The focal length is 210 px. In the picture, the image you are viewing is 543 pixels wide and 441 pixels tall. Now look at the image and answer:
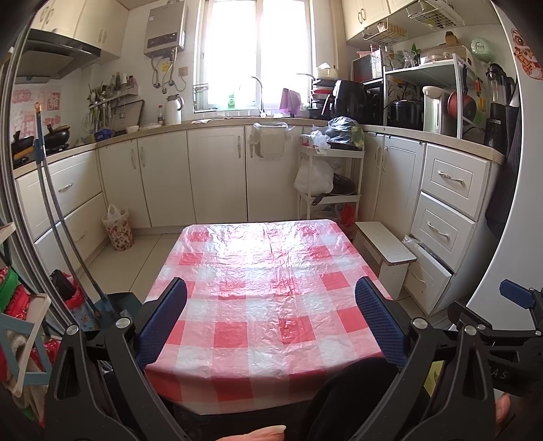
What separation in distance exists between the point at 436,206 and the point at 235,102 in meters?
1.68

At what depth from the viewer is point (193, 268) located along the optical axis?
0.47 m

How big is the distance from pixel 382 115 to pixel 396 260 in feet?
3.23

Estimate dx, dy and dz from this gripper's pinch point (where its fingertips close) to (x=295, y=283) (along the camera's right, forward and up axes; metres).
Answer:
(0.055, 0.298, -0.099)

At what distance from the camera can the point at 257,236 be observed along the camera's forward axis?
1.997 feet

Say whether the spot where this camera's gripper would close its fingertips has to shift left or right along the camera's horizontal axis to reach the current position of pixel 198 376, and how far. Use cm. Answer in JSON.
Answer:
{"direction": "left", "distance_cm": 10.2}

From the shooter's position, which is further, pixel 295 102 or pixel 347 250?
pixel 295 102

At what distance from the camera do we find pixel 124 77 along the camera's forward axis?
3.908 feet

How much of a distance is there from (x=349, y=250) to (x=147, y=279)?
105.6 cm

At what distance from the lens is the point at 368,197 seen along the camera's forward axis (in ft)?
3.95

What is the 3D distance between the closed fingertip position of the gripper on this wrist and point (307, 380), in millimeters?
231

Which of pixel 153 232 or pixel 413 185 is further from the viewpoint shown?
pixel 153 232

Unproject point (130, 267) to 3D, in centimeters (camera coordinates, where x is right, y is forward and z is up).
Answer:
(-87.8, 107.8, -29.6)

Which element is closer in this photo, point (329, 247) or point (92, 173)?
point (329, 247)

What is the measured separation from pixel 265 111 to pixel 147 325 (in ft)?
5.75

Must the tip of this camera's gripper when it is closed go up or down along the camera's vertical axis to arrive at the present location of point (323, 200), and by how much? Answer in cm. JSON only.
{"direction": "up", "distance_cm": 15.0}

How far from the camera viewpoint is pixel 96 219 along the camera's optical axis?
1.11 meters

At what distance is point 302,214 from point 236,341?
3.687 feet

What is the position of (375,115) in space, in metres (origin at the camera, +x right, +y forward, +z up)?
(0.736, 1.189, 0.734)

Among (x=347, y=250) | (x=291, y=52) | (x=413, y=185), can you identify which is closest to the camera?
(x=347, y=250)

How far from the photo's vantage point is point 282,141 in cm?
114.5

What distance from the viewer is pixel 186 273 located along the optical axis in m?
0.45

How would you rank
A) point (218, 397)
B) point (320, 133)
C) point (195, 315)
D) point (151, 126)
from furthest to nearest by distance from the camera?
point (151, 126), point (320, 133), point (195, 315), point (218, 397)

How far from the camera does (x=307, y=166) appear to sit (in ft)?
3.73

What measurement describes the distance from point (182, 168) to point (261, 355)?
1256mm

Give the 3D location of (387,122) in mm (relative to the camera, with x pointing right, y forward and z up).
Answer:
(786, 1126, 657)

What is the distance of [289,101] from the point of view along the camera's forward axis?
147.1 cm
